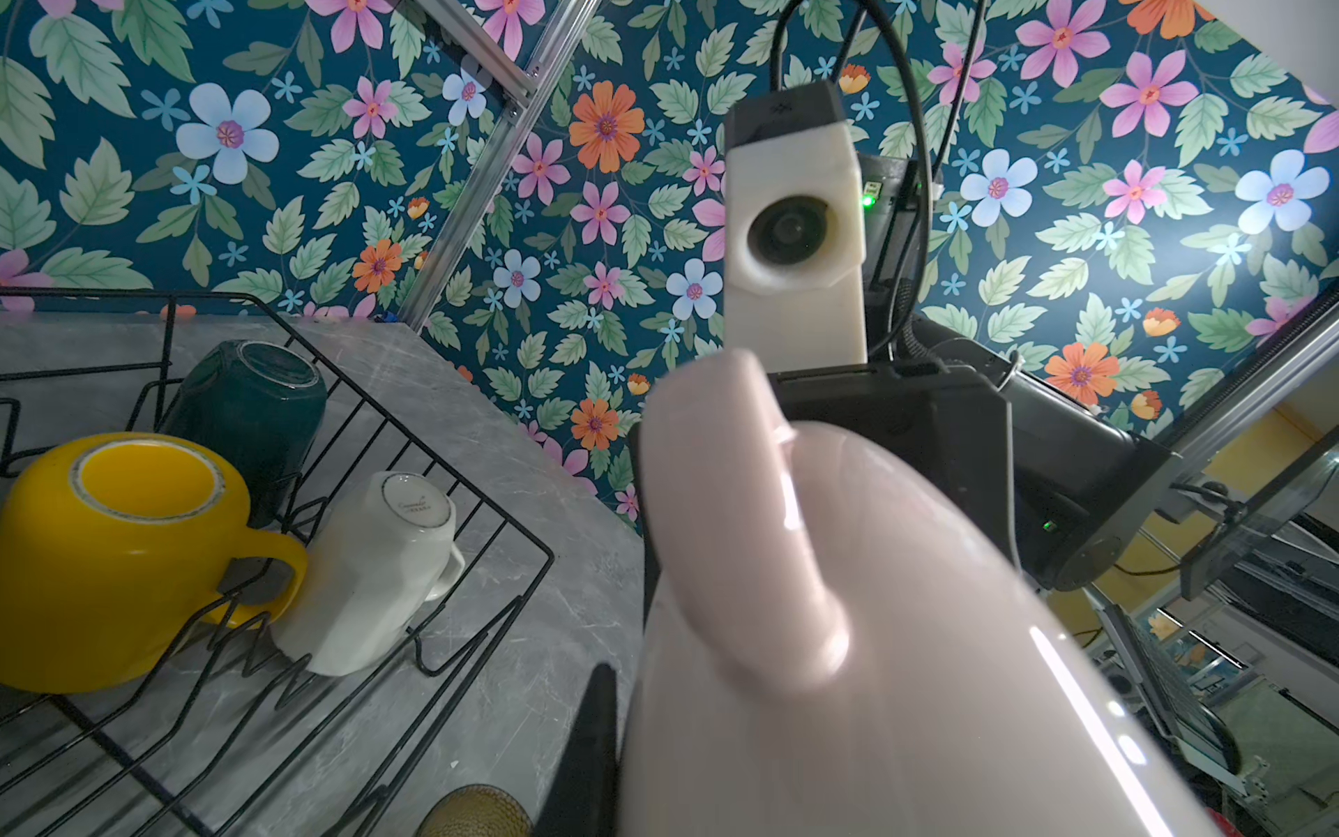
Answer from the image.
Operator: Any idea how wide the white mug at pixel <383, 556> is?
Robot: ~7.6cm.
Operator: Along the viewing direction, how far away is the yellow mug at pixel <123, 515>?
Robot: ~20.6cm.
